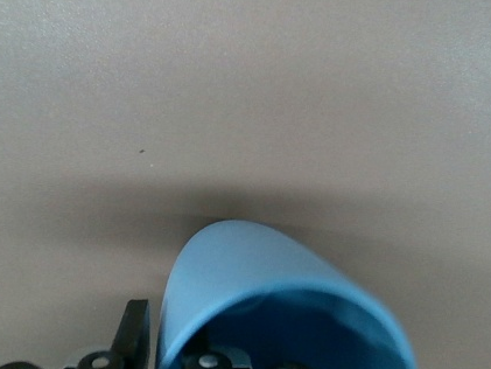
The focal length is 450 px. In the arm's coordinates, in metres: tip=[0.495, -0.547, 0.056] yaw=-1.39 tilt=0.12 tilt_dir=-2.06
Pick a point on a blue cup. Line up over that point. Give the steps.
Blue cup: pixel (292, 312)
Going straight down, the gripper lands at: (165, 327)
Offset right in the picture: about 0.053 m
Offset up in the picture: about -0.009 m, ignoring height (the point only appears above the landing spot because of the viewpoint)
Picture right, in the arm's axes = (cos(yaw), sin(yaw)) = (cos(-1.39), sin(-1.39)) = (0.180, -0.984)
Picture up, in the arm's axes = (-sin(yaw), cos(yaw)) = (0.984, 0.180)
Move = offset right * picture right + offset up * picture up = 0.053 * (0.180, -0.984) + (-0.009) * (0.984, 0.180) = (0.001, -0.054) m
Target = tip + move = (0.495, -0.547) + (0.001, -0.054) = (0.496, -0.601) m
Length of the move = sqrt(0.001^2 + (-0.054)^2) = 0.054 m
Lined up before moving (within 0.02 m)? 0.054 >= 0.02, so no
